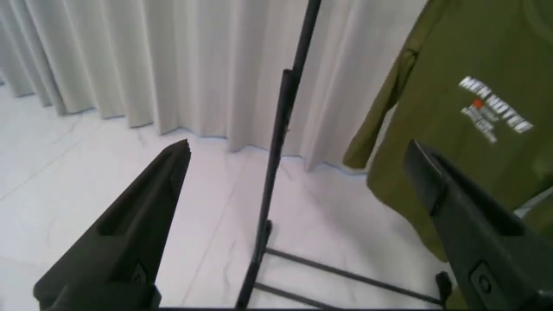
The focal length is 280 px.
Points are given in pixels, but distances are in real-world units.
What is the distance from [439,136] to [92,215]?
1.176 m

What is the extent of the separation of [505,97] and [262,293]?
2.862ft

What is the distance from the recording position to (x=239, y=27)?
1111 millimetres

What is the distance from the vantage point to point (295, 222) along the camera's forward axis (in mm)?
1215

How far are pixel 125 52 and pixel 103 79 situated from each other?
0.236m

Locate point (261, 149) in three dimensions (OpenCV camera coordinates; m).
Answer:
(-0.070, -0.037, 1.525)

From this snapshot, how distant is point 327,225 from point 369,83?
2.073ft

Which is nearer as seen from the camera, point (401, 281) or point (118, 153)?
point (401, 281)

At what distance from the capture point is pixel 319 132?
131.7cm

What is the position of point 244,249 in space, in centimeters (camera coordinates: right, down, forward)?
(-11.6, 35.4, 107.3)

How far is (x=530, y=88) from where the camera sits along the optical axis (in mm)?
425

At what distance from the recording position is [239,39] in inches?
44.91

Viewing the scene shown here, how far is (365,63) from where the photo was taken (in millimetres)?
1126

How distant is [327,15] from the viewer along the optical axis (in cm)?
104.5

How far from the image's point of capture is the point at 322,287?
101.0cm

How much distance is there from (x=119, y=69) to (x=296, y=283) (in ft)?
3.991

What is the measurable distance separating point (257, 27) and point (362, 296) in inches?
43.53

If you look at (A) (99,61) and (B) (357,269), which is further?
(A) (99,61)

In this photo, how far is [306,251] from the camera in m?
1.115

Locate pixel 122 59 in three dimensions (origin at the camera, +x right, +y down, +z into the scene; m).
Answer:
(-0.699, -0.449, 1.280)

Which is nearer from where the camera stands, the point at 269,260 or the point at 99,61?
the point at 269,260
